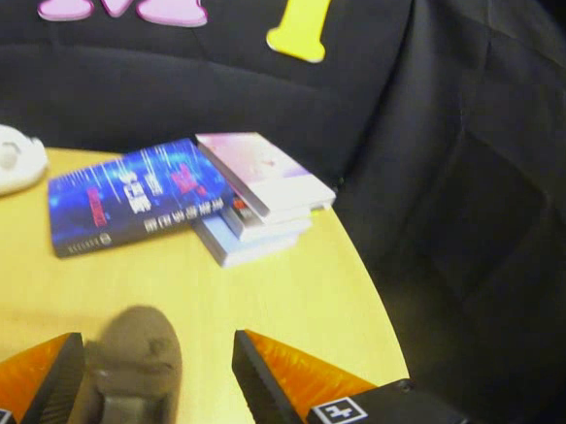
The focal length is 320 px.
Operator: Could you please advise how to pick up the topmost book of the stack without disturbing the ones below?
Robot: Grip it gently by its edges and lift it straight up so the books underneath don't slide.
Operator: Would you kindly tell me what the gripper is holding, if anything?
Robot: Nothing that can be seen
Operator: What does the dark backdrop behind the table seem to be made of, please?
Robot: Black fabric
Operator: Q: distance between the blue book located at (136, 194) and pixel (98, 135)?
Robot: roughly 35 centimetres
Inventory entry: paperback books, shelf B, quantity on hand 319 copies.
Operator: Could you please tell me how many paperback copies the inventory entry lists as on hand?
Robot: The entry lists 319 copies on hand.
